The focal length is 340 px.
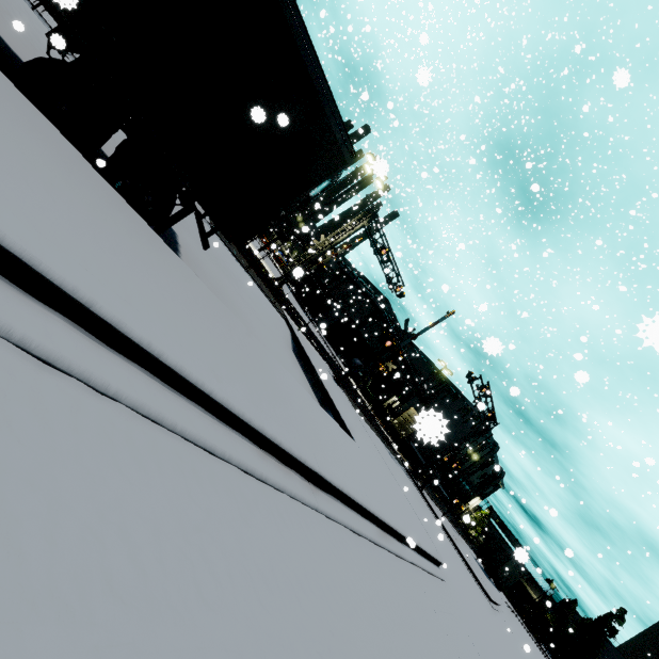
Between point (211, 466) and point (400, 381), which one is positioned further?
point (400, 381)

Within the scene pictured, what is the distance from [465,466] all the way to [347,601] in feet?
259

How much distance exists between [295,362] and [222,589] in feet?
35.4

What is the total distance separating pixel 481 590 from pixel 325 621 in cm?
2624

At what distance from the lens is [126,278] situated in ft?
10.3

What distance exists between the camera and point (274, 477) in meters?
3.89

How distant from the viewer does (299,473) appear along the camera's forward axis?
4.69 meters

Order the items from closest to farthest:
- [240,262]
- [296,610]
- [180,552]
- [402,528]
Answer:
[180,552], [296,610], [402,528], [240,262]

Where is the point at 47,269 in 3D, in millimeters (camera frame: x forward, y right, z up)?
(2183, -1787, 384)

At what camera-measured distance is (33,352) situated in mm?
2025

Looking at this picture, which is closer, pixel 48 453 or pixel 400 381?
pixel 48 453

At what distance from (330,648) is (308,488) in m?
1.83

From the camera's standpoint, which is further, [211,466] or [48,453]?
[211,466]

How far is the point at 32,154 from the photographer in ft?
9.86

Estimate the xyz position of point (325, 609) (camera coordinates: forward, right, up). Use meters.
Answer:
(3.30, -0.03, -2.67)

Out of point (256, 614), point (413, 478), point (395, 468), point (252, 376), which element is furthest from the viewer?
point (413, 478)

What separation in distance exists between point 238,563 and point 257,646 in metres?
0.49

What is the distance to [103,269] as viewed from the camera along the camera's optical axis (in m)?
2.88

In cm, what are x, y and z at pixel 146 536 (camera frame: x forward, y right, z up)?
(199, -105, -119)

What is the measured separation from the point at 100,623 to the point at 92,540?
0.35m

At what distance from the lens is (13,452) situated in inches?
63.8

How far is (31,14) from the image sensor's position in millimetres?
7374

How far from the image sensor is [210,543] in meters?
2.43
